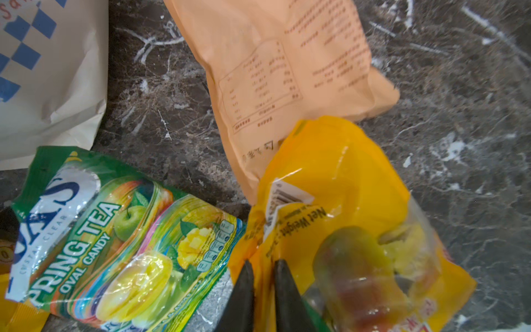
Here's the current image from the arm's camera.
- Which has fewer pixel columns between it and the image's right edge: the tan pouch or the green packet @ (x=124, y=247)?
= the tan pouch
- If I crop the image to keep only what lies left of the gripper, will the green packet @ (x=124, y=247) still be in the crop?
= yes
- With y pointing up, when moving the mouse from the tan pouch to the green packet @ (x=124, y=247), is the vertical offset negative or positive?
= negative
